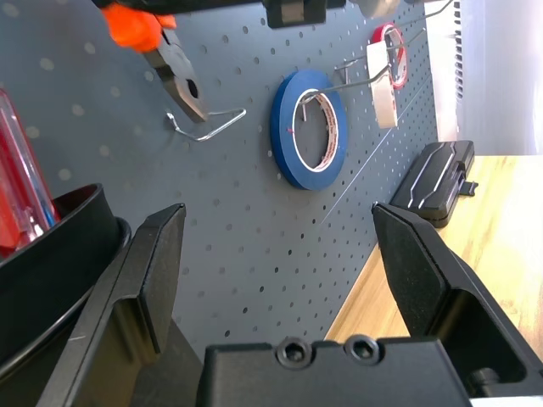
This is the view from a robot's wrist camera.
[request] Roughly how far is the surface at (160, 292) from the black cup located at (76, 220) in the actual scene, in inches?
[reply] 1.2 inches
[request] Is the gap between the camera and the surface at (360, 350) smaller than 3.6 inches? True or false?
[reply] True
[request] how far away is the surface at (131, 349) from the surface at (144, 61)
(in inches)
[reply] 7.1 inches
[request] Distance of the surface at (131, 349) from the lens, in inches?
[reply] 3.3 inches
[request] How far is the black cup located at (76, 220) from me, looking through this camera, in inches?
[reply] 3.5 inches
[request] Out of the surface at (160, 292) and the surface at (404, 203), which one is the farther away?
[reply] The surface at (404, 203)
[request] Work out whether the surface at (144, 61) or the surface at (43, 282) is the more distant one.
[reply] The surface at (144, 61)
[request] Estimate the real-world distance between the surface at (170, 274) and the surface at (404, 203). (in inches)
[reply] 18.8 inches
